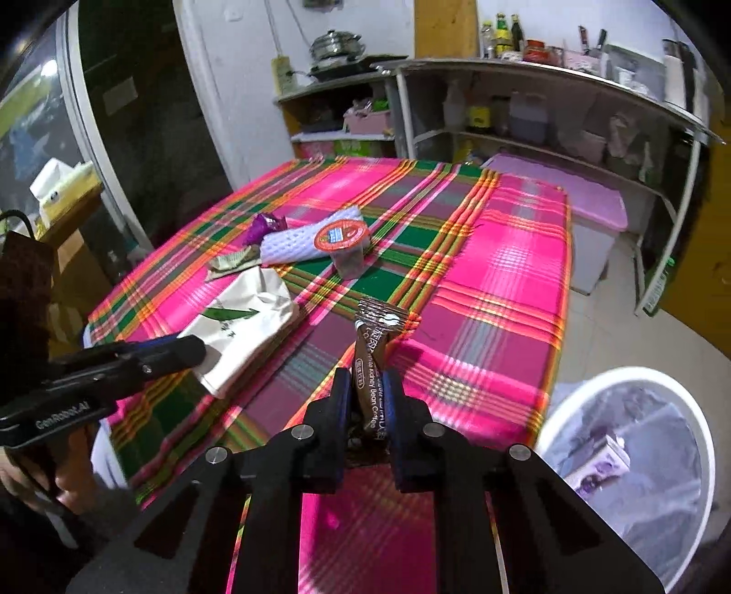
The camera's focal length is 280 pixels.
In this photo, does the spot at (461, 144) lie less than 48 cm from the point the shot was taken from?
no

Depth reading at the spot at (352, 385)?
Maybe 12.0 cm.

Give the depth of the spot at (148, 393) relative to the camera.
Estimated at 19.3 cm.

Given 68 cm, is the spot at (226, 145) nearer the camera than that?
no

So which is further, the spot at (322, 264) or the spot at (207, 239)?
the spot at (207, 239)

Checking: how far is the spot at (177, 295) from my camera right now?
29.4 cm, roughly.

